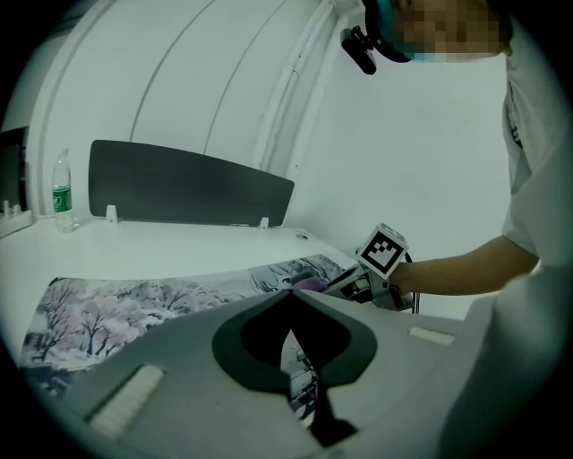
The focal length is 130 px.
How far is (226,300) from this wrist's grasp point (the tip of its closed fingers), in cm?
18.6

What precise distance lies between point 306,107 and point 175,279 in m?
0.92

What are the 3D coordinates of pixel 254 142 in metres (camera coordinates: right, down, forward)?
(-0.159, -0.398, 0.569)

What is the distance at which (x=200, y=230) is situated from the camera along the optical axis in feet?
1.40

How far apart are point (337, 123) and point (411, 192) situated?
53.6 cm

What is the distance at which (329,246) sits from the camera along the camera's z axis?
67.1 cm

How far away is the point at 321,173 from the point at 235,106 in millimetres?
553

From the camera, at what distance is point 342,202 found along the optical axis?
2.205 feet

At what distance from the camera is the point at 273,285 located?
30.1cm

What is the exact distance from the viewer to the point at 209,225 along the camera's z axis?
1.600 ft

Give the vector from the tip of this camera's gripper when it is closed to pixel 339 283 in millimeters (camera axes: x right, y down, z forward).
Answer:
(95, 62, 139)

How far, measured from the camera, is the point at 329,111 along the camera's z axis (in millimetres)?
649

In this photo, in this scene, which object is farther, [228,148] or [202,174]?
[228,148]

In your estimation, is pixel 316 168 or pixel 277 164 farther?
pixel 316 168

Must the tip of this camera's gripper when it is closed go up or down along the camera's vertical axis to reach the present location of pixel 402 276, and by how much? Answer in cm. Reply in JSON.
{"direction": "down", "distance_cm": 3.5}

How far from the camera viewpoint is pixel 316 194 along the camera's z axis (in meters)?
0.77

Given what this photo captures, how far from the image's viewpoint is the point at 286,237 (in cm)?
62.6

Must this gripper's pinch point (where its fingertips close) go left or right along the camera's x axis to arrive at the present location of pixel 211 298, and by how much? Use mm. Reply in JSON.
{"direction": "left", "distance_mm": 150}

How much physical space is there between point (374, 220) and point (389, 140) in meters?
0.39

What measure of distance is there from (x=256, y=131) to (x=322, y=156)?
1.278ft

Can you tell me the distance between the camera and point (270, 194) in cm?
58.7

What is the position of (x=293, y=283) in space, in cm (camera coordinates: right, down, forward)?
(1.2, 13.8, 30.8)

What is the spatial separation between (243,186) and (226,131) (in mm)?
269

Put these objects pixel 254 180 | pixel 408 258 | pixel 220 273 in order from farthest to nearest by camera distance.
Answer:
1. pixel 254 180
2. pixel 220 273
3. pixel 408 258

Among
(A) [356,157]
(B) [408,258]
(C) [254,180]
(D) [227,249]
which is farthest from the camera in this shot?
(A) [356,157]

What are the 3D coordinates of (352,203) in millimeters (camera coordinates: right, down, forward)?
(321, -116, 637)
